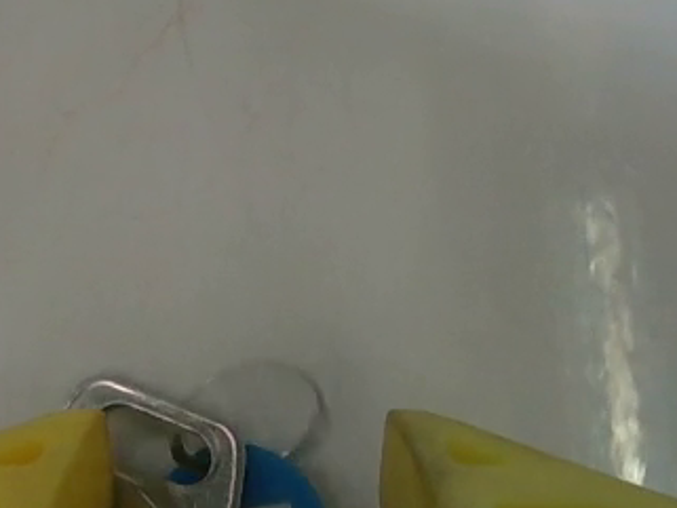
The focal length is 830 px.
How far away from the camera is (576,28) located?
13.0 cm

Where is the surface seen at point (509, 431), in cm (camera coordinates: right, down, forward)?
(2.1, 2.2, 11.2)

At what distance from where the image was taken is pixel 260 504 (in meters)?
0.10

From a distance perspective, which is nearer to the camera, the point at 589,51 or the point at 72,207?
the point at 72,207

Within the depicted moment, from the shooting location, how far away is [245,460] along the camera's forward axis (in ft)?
0.34

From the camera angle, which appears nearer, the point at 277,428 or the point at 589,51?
the point at 277,428

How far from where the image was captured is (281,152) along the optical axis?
0.12 meters

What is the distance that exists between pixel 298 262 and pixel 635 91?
0.06m

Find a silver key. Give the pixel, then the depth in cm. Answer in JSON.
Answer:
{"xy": [182, 490], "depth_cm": 10.0}

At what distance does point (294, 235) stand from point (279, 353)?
0.052ft

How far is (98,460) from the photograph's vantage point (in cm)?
8.8

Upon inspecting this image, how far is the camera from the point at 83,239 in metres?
0.11

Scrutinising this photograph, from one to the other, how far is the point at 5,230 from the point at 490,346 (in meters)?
0.07

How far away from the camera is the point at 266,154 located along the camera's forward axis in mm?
114

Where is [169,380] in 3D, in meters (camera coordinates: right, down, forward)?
(-0.021, 0.016, 0.104)

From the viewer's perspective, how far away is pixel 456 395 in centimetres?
11.2
